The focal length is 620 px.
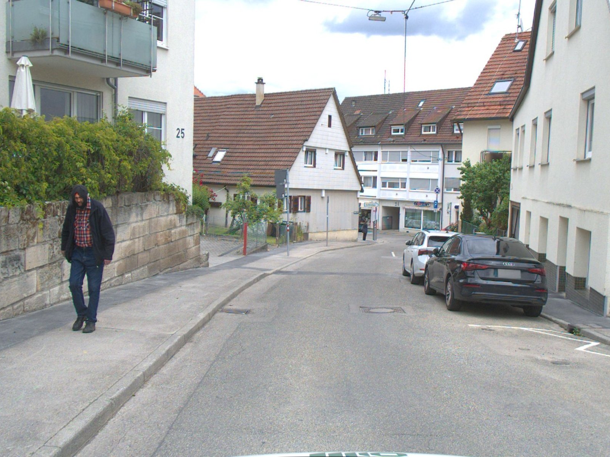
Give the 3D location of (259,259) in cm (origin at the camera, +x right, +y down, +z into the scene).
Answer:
(-171, 114, 2356)

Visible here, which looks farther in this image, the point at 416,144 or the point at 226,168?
the point at 416,144

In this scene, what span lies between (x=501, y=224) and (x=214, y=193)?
2114 cm

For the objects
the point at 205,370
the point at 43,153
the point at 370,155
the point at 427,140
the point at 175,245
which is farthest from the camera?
the point at 370,155

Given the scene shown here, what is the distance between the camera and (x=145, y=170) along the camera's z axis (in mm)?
12311

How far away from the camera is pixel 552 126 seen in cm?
1721

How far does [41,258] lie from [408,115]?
204 feet

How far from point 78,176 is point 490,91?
30.8 metres

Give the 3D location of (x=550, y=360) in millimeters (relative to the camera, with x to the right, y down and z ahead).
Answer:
(2993, 1542, 7423)

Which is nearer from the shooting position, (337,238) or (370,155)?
(337,238)

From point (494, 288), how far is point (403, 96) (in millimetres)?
63136

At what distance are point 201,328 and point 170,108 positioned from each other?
926 cm

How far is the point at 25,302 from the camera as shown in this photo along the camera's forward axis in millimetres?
8275

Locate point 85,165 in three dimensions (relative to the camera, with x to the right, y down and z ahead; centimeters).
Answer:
(-353, -97, 1002)

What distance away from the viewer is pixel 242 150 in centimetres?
4345

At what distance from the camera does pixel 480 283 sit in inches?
428

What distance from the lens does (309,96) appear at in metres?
43.1

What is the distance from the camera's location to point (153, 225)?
14.0 meters

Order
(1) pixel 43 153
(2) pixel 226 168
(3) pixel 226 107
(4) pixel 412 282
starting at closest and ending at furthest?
(1) pixel 43 153
(4) pixel 412 282
(2) pixel 226 168
(3) pixel 226 107

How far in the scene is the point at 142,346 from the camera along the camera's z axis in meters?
7.05

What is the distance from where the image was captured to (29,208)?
823cm

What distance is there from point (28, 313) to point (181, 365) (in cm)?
280

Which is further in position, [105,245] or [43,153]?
[43,153]
